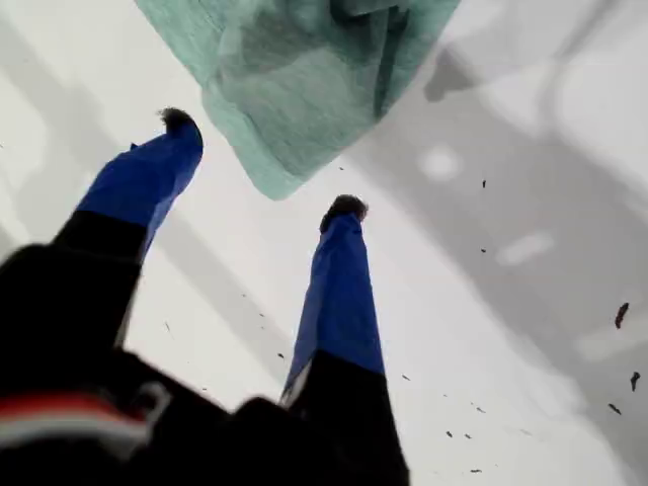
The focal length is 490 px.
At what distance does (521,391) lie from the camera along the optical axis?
0.203 metres

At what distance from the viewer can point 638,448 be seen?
0.194 metres

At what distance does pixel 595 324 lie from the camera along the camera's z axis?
17.0cm

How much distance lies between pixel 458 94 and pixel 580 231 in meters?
0.057

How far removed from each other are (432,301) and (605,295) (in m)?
0.059

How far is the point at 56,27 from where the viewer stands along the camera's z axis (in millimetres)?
199

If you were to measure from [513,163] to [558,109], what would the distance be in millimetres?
20

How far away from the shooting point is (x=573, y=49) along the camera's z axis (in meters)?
0.128

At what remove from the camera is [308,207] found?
0.195 metres

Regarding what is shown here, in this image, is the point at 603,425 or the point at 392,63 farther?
the point at 603,425

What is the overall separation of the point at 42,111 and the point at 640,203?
242 millimetres

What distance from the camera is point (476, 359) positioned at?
20.3 centimetres

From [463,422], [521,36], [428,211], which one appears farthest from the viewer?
[463,422]

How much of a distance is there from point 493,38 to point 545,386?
5.26 inches

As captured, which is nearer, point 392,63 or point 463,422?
point 392,63

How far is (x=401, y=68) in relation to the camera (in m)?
0.148

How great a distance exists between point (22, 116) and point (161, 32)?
10.8cm

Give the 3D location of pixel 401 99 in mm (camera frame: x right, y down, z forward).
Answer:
(25, -44, 154)

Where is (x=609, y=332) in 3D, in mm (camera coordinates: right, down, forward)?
(98, 30, 170)

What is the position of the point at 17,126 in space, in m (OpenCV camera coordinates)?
(-0.148, -0.057, 0.246)

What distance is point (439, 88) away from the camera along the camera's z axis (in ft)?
0.483

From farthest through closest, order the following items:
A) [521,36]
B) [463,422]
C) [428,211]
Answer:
[463,422]
[428,211]
[521,36]
